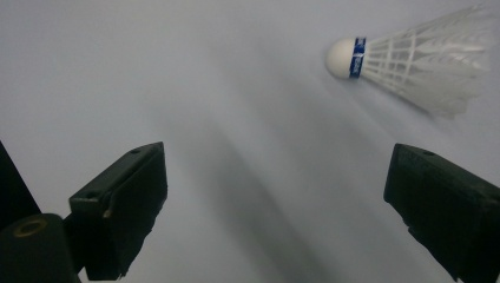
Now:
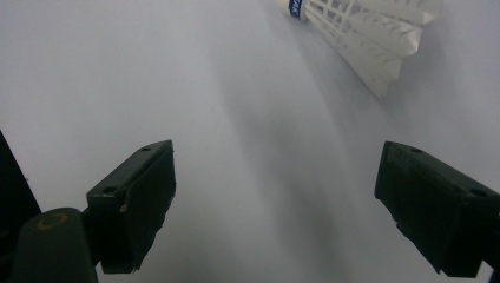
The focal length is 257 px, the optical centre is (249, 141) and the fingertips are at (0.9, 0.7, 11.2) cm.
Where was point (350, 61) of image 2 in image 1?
[414, 98]
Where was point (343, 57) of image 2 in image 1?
[406, 98]
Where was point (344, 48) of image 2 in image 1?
[411, 87]
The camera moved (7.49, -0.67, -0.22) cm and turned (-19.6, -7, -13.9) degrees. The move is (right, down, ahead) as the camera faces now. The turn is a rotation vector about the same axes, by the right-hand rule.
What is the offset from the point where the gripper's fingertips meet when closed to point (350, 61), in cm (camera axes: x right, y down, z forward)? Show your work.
In image 1: (414, 98)
Lens distortion: small
Without the rotation = (414, 98) rotated by (19.6, 7, 13.9) degrees = (502, 46)
Disparity in x = 502 - 350 = 152 px
Pixels from centre = 502 - 249 = 253 px
Depth = (focal length · move right - pixels from centre · move ahead) / disparity = (257 · 7.49 - 253 · (-0.22)) / 152 = (1924.93 - (-55.66)) / 152 = 1980.59 / 152 = 13.0 cm
Right of the camera = (x - centre x) · depth / focal length = (350 - 249) · 13.0 / 257 = 5.1 cm
Down from the camera = (y - centre y) · depth / focal length = (61 - 141) · 13.0 / 257 = -4.0 cm
From the fingertips = (right, down, depth) - fingertips = (5.1, -4.0, 13.0) - (0.9, 0.7, 11.2) = (4.2, -4.7, 1.8) cm
Between the fingers? no
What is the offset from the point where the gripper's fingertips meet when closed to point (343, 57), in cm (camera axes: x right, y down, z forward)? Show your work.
In image 1: (406, 98)
Lens distortion: small
Without the rotation = (406, 98) rotated by (19.6, 7, 13.9) degrees = (492, 44)
Disparity in x = 492 - 343 = 149 px
Pixels from centre = 492 - 249 = 243 px
Depth = (focal length · move right - pixels from centre · move ahead) / disparity = (257 · 7.49 - 243 · (-0.22)) / 149 = (1924.93 - (-53.46)) / 149 = 1978.39 / 149 = 13.3 cm
Right of the camera = (x - centre x) · depth / focal length = (343 - 249) · 13.3 / 257 = 4.9 cm
Down from the camera = (y - centre y) · depth / focal length = (57 - 141) · 13.3 / 257 = -4.3 cm
From the fingertips = (right, down, depth) - fingertips = (4.9, -4.3, 13.3) - (0.9, 0.7, 11.2) = (4.0, -5.0, 2.1) cm
Between the fingers? no
